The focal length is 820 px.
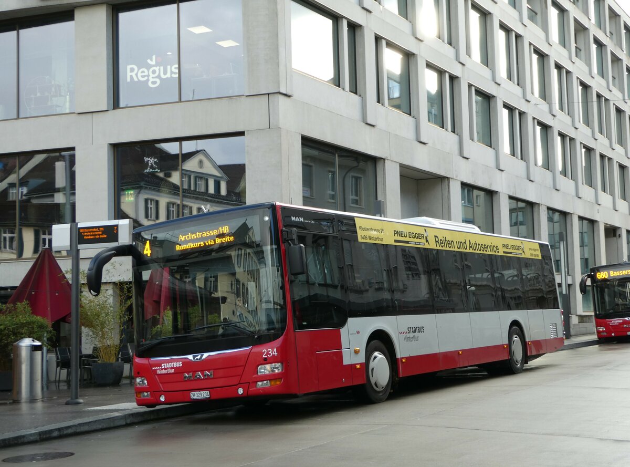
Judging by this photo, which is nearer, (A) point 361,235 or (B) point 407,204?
(A) point 361,235

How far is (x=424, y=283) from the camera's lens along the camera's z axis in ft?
49.1

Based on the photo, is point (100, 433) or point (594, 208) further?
point (594, 208)

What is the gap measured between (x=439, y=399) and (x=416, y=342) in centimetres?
127

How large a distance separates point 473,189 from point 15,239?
687 inches

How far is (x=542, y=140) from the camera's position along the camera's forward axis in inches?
1586

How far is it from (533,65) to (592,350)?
57.1 ft

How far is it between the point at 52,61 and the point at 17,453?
1583 cm

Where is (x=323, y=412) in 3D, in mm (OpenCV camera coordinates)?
(134, 2760, 12656)

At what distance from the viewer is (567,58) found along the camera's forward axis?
1736 inches

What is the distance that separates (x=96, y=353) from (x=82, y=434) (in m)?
8.03

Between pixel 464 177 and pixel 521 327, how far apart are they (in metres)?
12.9

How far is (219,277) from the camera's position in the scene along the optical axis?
1140cm

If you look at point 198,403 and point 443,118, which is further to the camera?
point 443,118

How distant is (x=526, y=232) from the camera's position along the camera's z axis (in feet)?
123

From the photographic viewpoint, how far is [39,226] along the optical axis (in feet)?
74.8

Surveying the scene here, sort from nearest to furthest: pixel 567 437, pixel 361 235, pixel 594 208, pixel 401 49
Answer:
pixel 567 437, pixel 361 235, pixel 401 49, pixel 594 208

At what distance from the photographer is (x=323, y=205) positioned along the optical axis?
75.5ft

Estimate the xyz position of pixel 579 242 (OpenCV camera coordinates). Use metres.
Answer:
(14.27, 0.48, 44.09)

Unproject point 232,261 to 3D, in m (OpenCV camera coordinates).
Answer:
(-1.14, 0.39, 11.38)

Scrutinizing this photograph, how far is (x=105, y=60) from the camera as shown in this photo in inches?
872

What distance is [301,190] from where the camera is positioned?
2133 cm

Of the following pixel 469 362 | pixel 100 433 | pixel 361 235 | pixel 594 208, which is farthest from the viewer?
pixel 594 208
